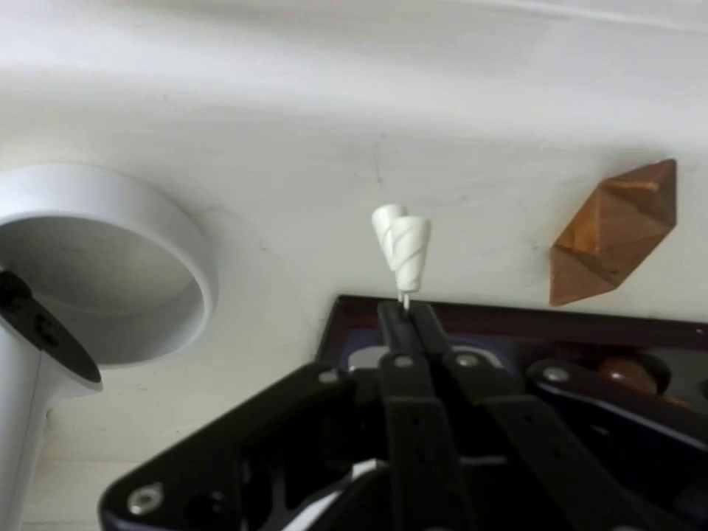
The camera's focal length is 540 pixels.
[request] How wide does the hand have to open to take the brown faceted block? Report lengths in centimeters.
[reply] I'd say 3.0 cm.
[request] Depth to the brown faceted block, please. Report lengths in centimeters.
[reply] Its depth is about 19.8 cm.
